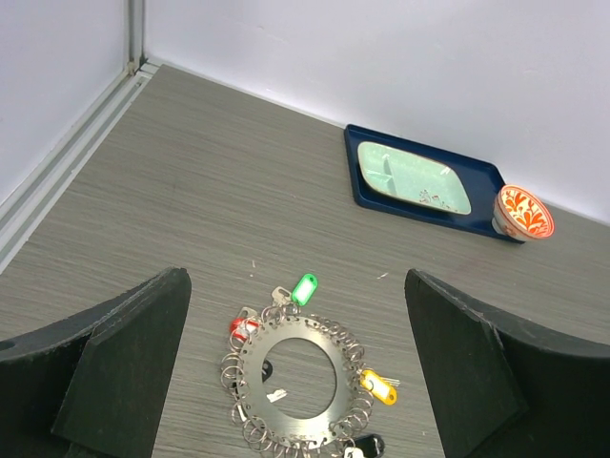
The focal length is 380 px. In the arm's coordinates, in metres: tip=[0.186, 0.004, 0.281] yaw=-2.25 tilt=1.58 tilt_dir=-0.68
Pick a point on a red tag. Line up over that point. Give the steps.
Red tag: at (243, 327)
Going straight down, the gripper lands at: (207, 430)
Error right in the image ≈ 0.022 m
Error up in the image ≈ 0.104 m
Image right, in the arm's axes = (cos(yaw), sin(yaw)) = (cos(-2.25), sin(-2.25)) = (-0.628, -0.778)
Image up, in the arm's axes = (-sin(yaw), cos(yaw)) = (0.778, -0.628)
Move = error right × image right + error up × image up = 0.022 × (-0.628, -0.778) + 0.104 × (0.778, -0.628) = (0.067, -0.082) m
New position = tip + move = (0.186, 0.004) + (0.067, -0.082) = (0.253, -0.078) m
Length of the move = √(0.067² + (-0.082)²) = 0.106 m
Lined up already (within 0.02 m)? 0.106 ≥ 0.02, so no
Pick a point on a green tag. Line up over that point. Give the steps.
Green tag: at (304, 287)
Going straight down, the gripper lands at: (207, 430)
Error right in the image ≈ 0.092 m
Error up in the image ≈ 0.167 m
Image right, in the arm's axes = (cos(yaw), sin(yaw)) = (cos(-2.25), sin(-2.25)) = (-0.628, -0.778)
Image up, in the arm's axes = (-sin(yaw), cos(yaw)) = (0.778, -0.628)
Move = error right × image right + error up × image up = 0.092 × (-0.628, -0.778) + 0.167 × (0.778, -0.628) = (0.072, -0.176) m
New position = tip + move = (0.186, 0.004) + (0.072, -0.176) = (0.258, -0.172) m
Length of the move = √(0.072² + (-0.176)²) = 0.190 m
Lined up already (within 0.02 m)? 0.190 ≥ 0.02, so no
